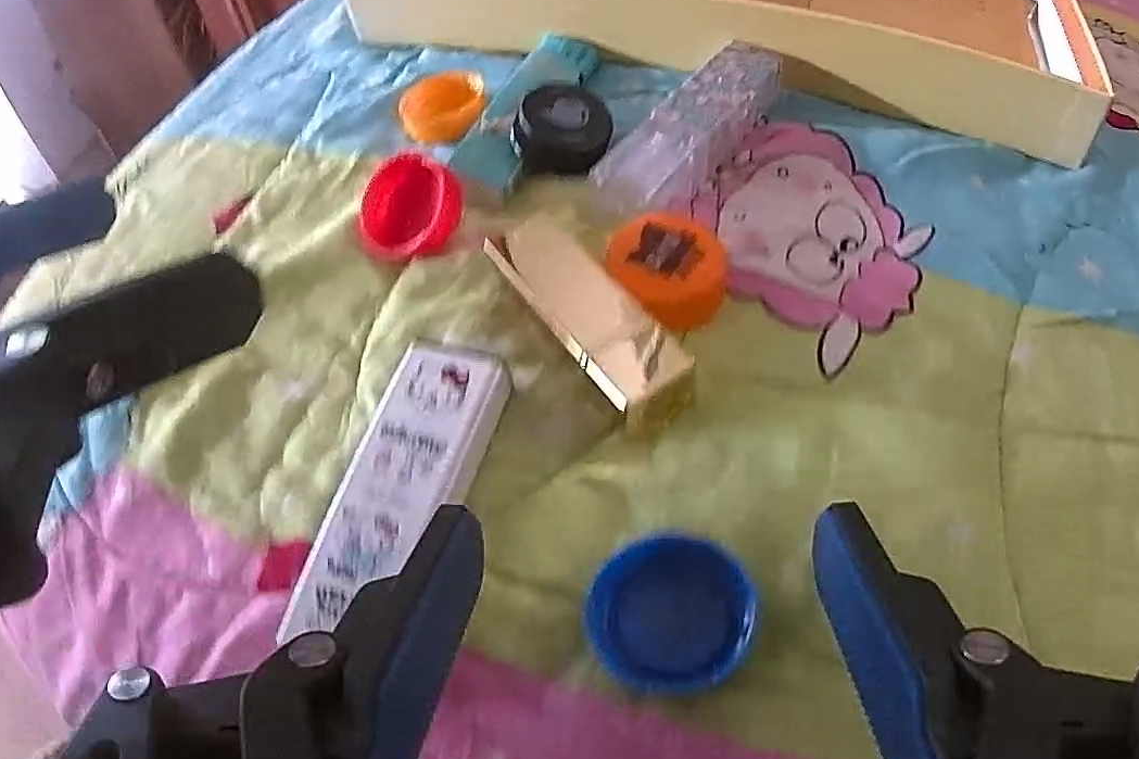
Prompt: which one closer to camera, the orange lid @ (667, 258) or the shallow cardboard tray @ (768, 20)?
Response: The orange lid.

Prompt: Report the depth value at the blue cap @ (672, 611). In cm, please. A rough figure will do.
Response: 12 cm.

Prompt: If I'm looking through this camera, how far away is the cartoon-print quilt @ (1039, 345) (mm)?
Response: 155 mm.

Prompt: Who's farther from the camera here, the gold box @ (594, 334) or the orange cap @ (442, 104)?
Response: The orange cap.

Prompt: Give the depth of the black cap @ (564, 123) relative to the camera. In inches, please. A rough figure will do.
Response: 7 in.

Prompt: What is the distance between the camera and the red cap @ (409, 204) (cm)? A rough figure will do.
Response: 18 cm.

